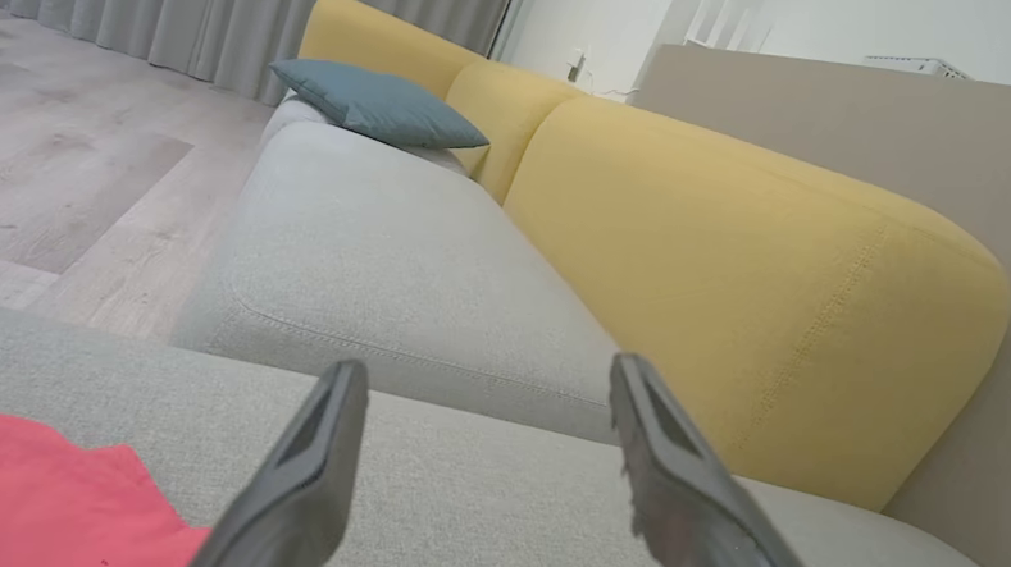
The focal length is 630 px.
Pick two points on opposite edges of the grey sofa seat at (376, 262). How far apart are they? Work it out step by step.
Real span ≈ 52.7 cm
Opposite edges: (228, 229), (589, 311)
Apparent span = √((589 - 228)² + (311 - 229)²) = 370 px
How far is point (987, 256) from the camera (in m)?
0.72
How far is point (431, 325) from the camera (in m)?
0.68
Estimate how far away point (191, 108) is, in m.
2.73
